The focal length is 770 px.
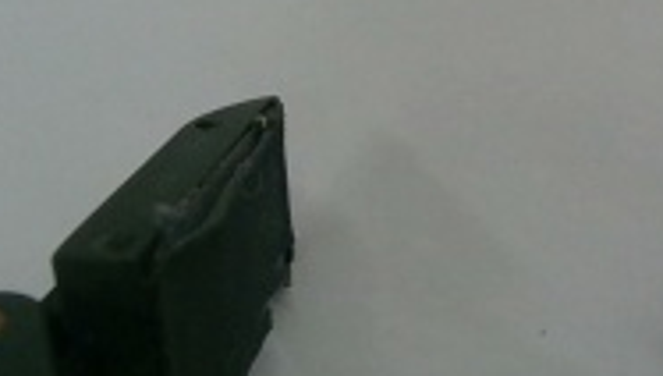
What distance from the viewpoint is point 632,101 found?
0.378 feet

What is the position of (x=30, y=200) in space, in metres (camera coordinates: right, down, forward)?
(-0.044, 0.001, 0.128)

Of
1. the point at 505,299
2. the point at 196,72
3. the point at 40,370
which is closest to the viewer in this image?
the point at 40,370

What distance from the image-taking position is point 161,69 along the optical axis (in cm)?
13.4

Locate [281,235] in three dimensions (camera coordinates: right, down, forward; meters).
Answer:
(-0.006, 0.006, 0.103)

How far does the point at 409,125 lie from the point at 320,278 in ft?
0.088

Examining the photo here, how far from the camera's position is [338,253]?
11.6 cm

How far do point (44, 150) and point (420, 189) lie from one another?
5.9 cm

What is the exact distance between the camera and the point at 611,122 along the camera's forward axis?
0.115 meters

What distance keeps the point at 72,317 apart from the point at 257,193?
23 millimetres

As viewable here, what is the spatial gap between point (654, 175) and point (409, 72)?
4.2cm

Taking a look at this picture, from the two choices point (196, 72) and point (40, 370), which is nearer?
point (40, 370)

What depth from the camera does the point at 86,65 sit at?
13.6 centimetres

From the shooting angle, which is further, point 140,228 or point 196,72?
point 196,72

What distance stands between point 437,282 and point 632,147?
0.119ft

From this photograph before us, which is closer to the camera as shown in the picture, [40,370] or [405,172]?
[40,370]

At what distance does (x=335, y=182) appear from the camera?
0.394ft

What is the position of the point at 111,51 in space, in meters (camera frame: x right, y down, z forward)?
(-0.035, -0.023, 0.137)

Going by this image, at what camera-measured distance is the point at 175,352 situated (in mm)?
71

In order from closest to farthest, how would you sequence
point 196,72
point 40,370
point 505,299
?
1. point 40,370
2. point 505,299
3. point 196,72

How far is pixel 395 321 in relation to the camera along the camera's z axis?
0.110 metres

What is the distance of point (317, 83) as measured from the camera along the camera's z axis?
12.7 cm
